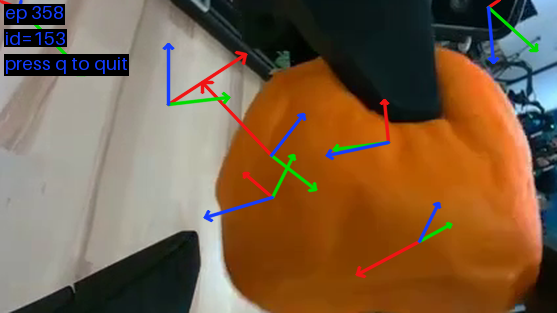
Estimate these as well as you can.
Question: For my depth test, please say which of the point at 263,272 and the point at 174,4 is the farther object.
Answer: The farther one is the point at 174,4.

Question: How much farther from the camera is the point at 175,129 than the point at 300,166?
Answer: The point at 175,129 sits 403 mm further back.

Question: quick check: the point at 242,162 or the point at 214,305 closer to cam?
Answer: The point at 242,162 is the nearer one.

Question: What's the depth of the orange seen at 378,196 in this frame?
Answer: Approximately 68 mm.

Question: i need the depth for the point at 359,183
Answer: Close to 70 mm.

